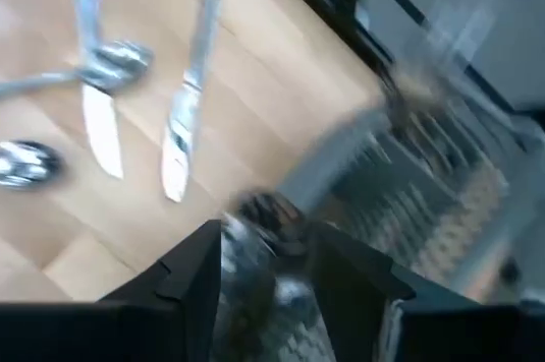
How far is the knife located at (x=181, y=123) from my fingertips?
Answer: 223 millimeters
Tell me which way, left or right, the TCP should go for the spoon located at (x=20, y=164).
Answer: left
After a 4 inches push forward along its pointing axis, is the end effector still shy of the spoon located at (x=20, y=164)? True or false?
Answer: true
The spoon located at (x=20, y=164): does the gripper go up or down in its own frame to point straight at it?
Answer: down
